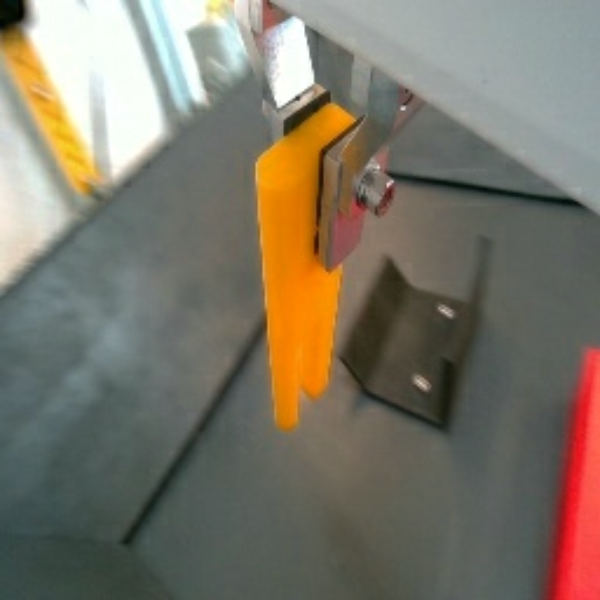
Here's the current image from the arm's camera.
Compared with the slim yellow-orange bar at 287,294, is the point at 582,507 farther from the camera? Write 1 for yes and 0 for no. 1
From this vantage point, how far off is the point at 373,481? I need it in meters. 0.317
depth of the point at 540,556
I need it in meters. 0.259
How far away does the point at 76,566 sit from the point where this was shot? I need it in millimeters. 294
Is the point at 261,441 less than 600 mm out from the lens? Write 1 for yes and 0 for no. 1
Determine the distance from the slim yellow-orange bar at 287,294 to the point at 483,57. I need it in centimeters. 9.7
